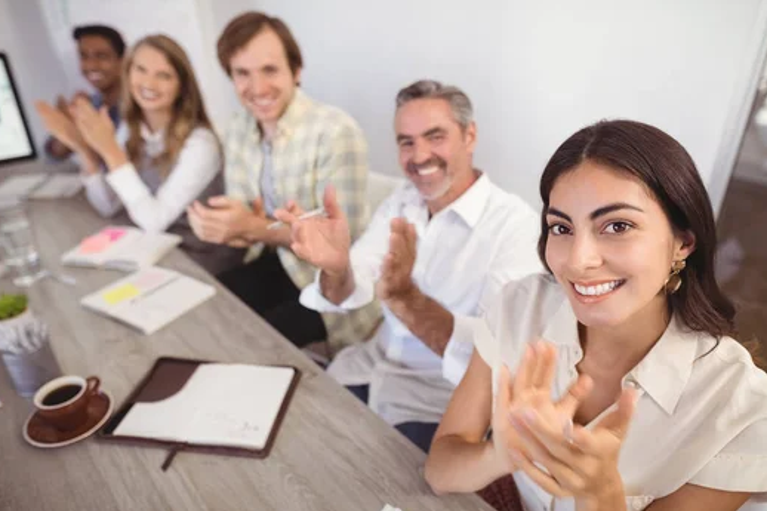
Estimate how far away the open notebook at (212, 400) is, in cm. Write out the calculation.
Edges: (102, 432), (299, 372)
Actual span: about 40.1 cm
Apparent span = sqrt((299 - 102)^2 + (432 - 372)^2) = 206 px
Focal length: about 480 px
Depth = focal length * actual span / apparent span = 480 * 40.1 / 206 = 93.4 cm
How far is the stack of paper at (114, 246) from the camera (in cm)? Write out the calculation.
Edges: (61, 262), (181, 239)
Actual span: about 39.1 cm
Apparent span = sqrt((181 - 61)^2 + (262 - 239)^2) = 122 px
Depth = focal length * actual span / apparent span = 480 * 39.1 / 122 = 153.8 cm
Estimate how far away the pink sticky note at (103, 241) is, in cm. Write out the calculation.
Edges: (80, 251), (126, 228)
Actual span: about 16.8 cm
Apparent span = sqrt((126 - 80)^2 + (251 - 228)^2) = 51 px
Depth = focal length * actual span / apparent span = 480 * 16.8 / 51 = 158.1 cm
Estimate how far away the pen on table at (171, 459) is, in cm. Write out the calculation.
Edges: (180, 444), (161, 470)
Actual span: about 5.7 cm
Apparent span = sqrt((180 - 161)^2 + (470 - 444)^2) = 32 px
Depth = focal length * actual span / apparent span = 480 * 5.7 / 32 = 85.5 cm
